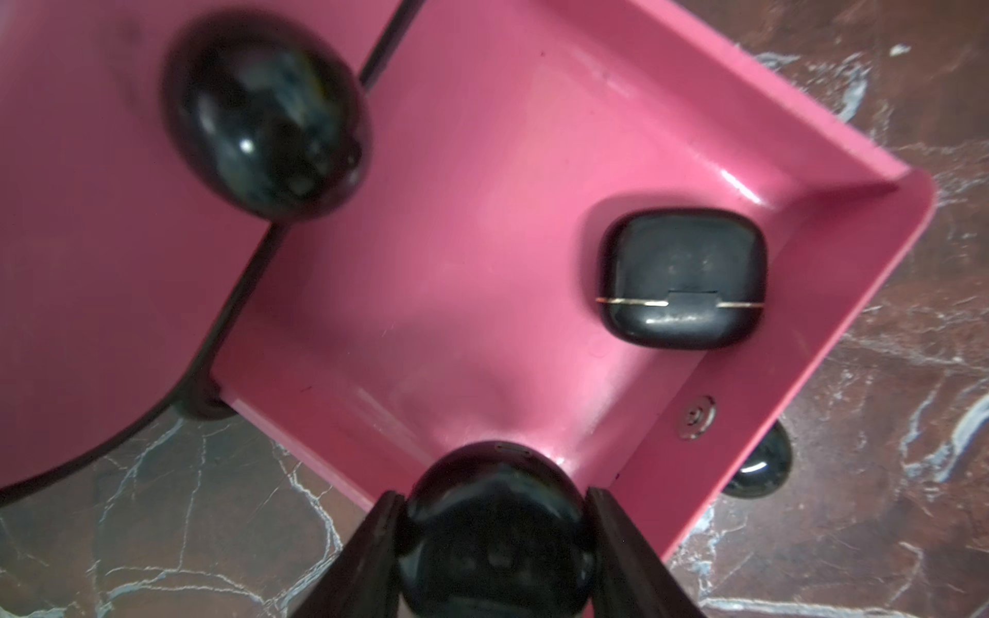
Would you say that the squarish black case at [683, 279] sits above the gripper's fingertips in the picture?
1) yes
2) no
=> 1
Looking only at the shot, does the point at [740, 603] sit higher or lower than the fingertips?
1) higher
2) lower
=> 2
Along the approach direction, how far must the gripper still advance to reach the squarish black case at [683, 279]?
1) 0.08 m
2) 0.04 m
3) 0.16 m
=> 2
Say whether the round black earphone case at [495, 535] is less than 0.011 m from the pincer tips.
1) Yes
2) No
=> 2
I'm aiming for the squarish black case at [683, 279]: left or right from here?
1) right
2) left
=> 1
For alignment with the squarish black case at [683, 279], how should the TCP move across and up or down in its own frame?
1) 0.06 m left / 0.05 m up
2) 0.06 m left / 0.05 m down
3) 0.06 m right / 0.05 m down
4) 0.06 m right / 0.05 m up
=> 4
